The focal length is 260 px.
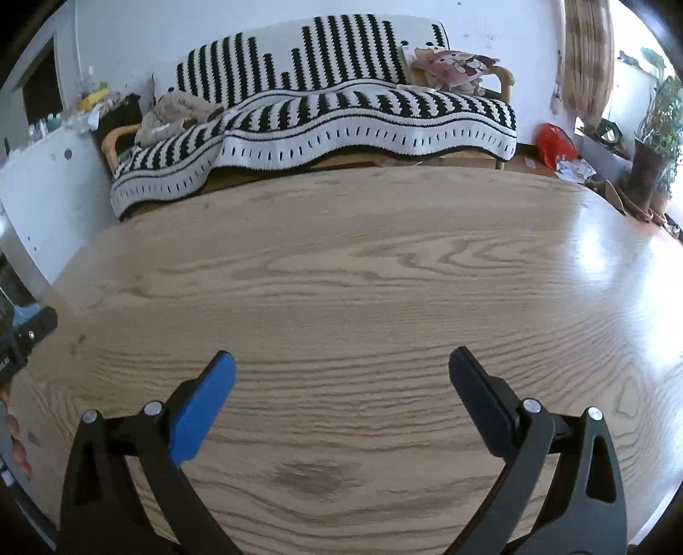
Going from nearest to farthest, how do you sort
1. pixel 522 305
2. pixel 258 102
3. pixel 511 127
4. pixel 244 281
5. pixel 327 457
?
pixel 327 457, pixel 522 305, pixel 244 281, pixel 511 127, pixel 258 102

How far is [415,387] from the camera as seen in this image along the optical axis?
153 millimetres

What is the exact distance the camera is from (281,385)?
0.162 metres

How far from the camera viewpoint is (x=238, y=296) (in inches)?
8.70

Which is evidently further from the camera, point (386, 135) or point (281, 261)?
point (386, 135)

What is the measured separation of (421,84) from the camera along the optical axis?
939 millimetres

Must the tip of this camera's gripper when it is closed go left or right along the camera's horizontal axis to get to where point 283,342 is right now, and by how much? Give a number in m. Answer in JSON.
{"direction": "left", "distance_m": 0.045}

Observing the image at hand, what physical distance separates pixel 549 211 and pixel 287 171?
728 millimetres

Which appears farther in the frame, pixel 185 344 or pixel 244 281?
pixel 244 281

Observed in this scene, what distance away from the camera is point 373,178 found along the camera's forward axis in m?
0.348

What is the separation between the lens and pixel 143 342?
192 millimetres

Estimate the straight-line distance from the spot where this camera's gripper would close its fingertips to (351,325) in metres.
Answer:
0.062

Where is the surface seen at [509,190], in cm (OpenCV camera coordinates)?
(24.3, -13.1, 31.1)

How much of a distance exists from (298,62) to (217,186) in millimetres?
771

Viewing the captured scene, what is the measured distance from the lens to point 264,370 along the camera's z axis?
0.560ft

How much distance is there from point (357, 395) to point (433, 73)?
1250 mm

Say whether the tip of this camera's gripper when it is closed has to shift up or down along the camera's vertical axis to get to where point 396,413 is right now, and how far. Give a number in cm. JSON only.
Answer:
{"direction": "down", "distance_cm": 4.5}

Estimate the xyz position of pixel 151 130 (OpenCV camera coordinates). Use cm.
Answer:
(-87.7, -68.6, 81.1)

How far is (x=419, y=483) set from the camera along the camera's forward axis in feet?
0.363

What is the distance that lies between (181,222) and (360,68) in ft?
3.841

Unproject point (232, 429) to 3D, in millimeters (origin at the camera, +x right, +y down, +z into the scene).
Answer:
(-72, 98, 141)

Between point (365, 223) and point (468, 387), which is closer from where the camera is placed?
point (468, 387)

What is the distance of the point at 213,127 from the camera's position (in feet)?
2.339

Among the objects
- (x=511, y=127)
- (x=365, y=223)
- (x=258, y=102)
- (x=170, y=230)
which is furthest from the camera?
(x=258, y=102)

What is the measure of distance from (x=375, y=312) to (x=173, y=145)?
95.9cm

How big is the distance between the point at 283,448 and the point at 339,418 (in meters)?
0.040

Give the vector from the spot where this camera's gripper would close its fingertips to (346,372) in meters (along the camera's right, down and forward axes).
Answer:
(0.001, 0.024, 0.037)
